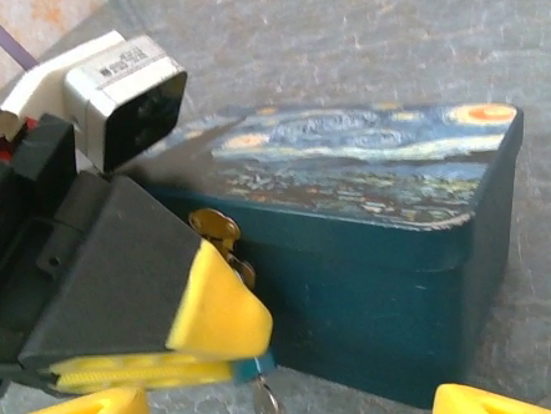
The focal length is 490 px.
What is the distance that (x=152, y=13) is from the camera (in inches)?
26.67

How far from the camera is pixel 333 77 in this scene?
417 mm

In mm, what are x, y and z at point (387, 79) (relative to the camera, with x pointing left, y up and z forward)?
(-89, 102, 389)

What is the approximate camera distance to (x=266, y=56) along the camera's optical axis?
483 mm

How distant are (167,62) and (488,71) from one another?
0.258 m

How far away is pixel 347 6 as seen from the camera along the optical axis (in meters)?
0.494

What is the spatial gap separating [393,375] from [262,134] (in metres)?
0.125

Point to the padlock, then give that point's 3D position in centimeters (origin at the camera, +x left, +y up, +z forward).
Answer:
(248,364), at (0.9, -5.2, 16.0)

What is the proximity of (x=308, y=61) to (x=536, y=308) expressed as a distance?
0.301m

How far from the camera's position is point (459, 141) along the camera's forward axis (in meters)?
0.191

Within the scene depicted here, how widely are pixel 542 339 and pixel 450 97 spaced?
7.54 inches

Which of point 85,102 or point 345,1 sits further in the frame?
point 345,1

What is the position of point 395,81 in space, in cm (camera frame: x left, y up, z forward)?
(-9.4, 9.8, 38.3)

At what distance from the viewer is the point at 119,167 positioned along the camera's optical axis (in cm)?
22.3

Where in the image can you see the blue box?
(384, 217)

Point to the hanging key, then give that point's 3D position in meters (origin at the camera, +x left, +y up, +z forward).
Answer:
(268,409), at (0.003, -0.099, 0.235)

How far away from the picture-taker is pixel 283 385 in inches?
9.67

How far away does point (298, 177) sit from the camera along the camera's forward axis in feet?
0.595

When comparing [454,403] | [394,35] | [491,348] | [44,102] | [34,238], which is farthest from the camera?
[394,35]

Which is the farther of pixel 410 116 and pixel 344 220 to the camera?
pixel 410 116
